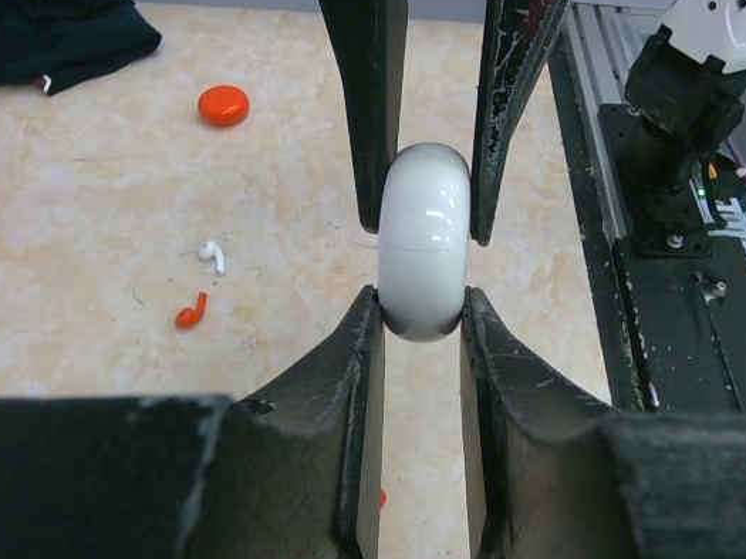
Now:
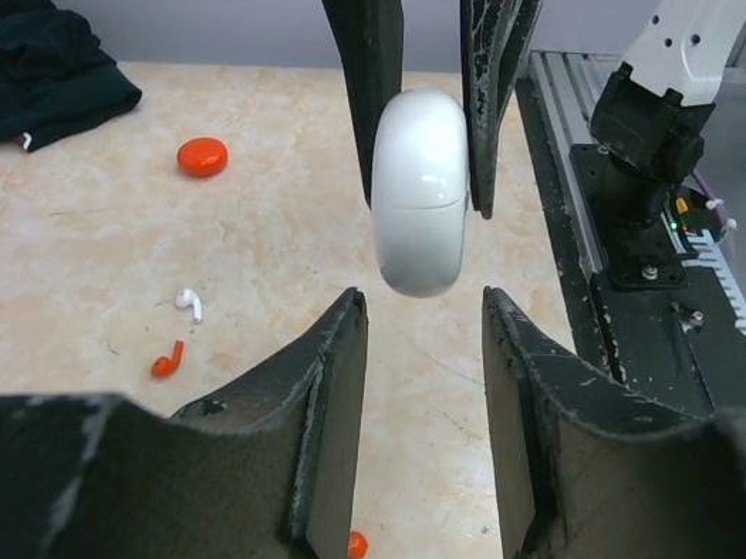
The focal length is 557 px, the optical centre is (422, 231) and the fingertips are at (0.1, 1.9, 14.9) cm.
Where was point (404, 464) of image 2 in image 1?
[422, 421]
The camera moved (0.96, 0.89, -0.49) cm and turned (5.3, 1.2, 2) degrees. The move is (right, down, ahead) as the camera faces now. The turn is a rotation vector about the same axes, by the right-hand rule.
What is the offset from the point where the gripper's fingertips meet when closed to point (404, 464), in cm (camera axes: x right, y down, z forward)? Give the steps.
Same point in image 1: (422, 421)
Lens distortion: small
Without the rotation = (422, 421) rotated by (-5.3, -1.2, -2) degrees = (418, 481)
Disparity in y = 481 − 464 = 17 px
Pixels from centre = 481 − 231 = 250 px
Depth = (focal length × move down − pixels from centre × move ahead) ÷ disparity = (557 × 0.89 − 250 × (-0.49)) ÷ 17 = (495.73 − (-122.5)) ÷ 17 = 618.23 ÷ 17 = 36.4 cm
Right of the camera = (x − centre x) × depth ÷ focal length = (404 − 422) × 36.4 ÷ 557 = -1.2 cm
Down from the camera = (y − centre y) × depth ÷ focal length = (464 − 231) × 36.4 ÷ 557 = 15.2 cm
From the fingertips = (right, down, depth) − fingertips = (-1.2, 15.2, 36.4) − (0.1, 1.9, 14.9) = (-1.3, 13.3, 21.5) cm
If I closed now, would that point be between the fingertips? no
